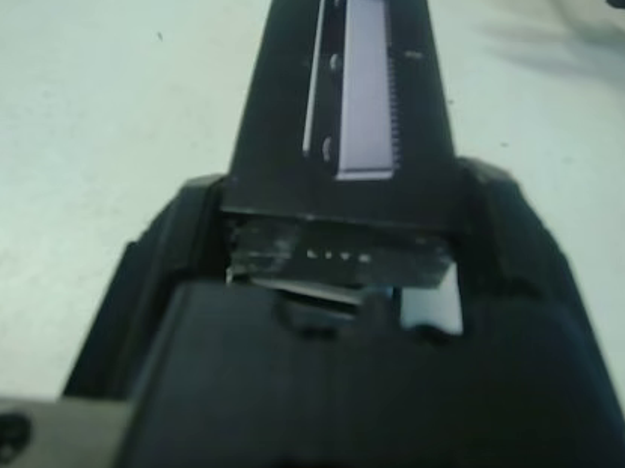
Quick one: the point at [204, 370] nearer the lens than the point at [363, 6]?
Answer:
Yes.
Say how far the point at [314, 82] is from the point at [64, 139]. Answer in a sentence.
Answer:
I get 3.3 in.
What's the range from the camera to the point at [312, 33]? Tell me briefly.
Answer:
5.0 in, roughly.
